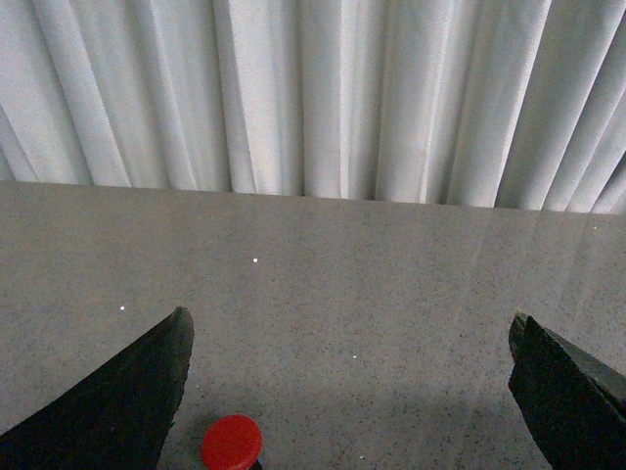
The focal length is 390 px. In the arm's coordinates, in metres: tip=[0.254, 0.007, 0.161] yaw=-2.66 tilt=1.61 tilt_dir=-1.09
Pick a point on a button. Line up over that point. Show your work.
Button: pixel (232, 443)
Where the gripper would land: below the picture
Error right in the picture ≈ -0.056 m
Error up in the picture ≈ 0.080 m
Picture right, in the arm's axes = (cos(yaw), sin(yaw)) = (cos(-2.66), sin(-2.66)) = (-0.886, -0.463)
Picture up, in the arm's axes = (-sin(yaw), cos(yaw)) = (0.463, -0.886)
Move = error right × picture right + error up × picture up = -0.056 × (-0.886, -0.463) + 0.080 × (0.463, -0.886) = (0.087, -0.045) m
New position = tip + move = (0.254, 0.007) + (0.087, -0.045) = (0.341, -0.038) m
Length of the move = √(0.087² + (-0.045)²) = 0.098 m
Lined up to begin with (within 0.02 m)? 0.098 ≥ 0.02, so no
